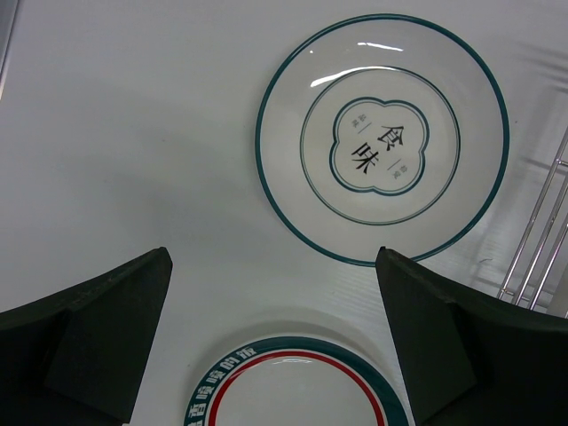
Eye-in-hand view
In the gripper's forward direction, the gap from the tips to the teal-rimmed plate located at x=382, y=138 measures 154 millimetres.
The lateral move that lines the hand up with the teal-rimmed plate located at x=382, y=138 is 88 millimetres right.
